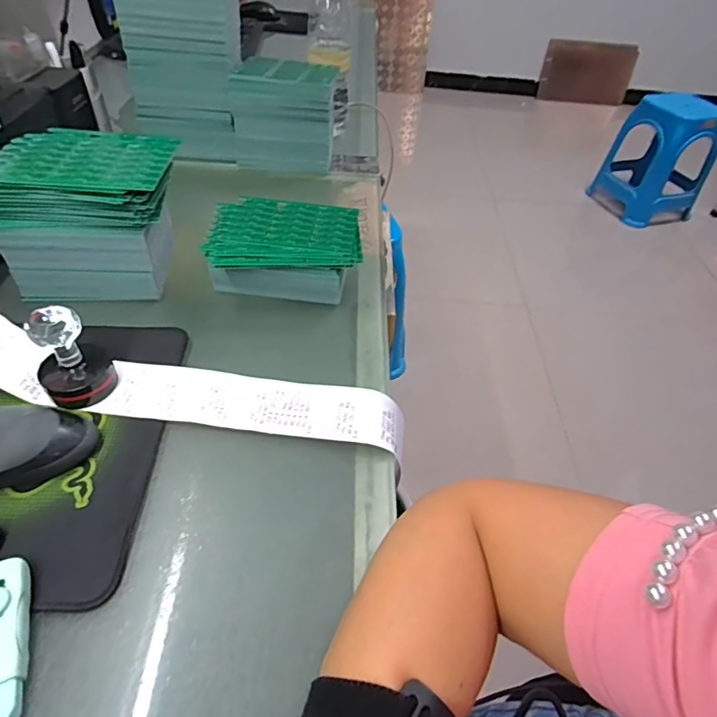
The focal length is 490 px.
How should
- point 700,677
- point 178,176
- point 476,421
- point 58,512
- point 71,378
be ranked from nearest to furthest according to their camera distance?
point 700,677
point 58,512
point 71,378
point 178,176
point 476,421

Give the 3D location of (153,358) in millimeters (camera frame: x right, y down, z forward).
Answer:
(-180, 1, 434)

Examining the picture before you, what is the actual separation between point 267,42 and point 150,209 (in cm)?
98.0

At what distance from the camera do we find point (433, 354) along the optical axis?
4.592 ft

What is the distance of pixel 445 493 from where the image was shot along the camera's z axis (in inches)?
11.67

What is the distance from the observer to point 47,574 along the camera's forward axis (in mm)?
299

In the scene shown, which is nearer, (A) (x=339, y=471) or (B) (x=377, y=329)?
(A) (x=339, y=471)

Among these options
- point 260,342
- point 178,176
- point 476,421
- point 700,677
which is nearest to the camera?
point 700,677

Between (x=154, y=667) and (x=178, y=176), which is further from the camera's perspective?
(x=178, y=176)

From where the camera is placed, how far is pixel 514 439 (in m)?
1.304

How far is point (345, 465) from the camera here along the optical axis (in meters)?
0.375

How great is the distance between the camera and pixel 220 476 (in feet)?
1.173

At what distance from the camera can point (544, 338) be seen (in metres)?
1.928

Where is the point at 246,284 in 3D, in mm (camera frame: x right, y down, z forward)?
(-113, -74, 500)

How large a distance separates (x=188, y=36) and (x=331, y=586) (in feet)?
2.121

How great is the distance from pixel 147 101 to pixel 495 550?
695 millimetres

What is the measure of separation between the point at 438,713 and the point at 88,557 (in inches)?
9.08

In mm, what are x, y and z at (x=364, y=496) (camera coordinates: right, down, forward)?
(4, 102, 360)

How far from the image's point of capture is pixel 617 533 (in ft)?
0.729

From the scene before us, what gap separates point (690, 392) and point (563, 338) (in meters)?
0.456

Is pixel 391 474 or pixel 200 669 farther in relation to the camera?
pixel 391 474

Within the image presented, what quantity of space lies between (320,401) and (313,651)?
0.185 m

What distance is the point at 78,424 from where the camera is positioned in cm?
35.8
